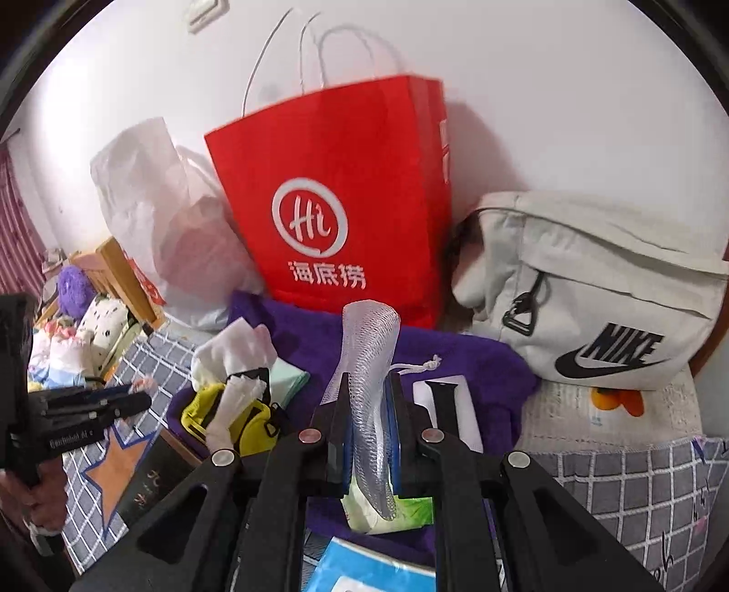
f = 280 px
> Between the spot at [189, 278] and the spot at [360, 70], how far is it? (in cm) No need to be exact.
33 centimetres.
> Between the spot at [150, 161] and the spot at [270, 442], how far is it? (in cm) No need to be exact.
34 centimetres.
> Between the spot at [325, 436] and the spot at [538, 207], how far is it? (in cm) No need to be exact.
22 centimetres.
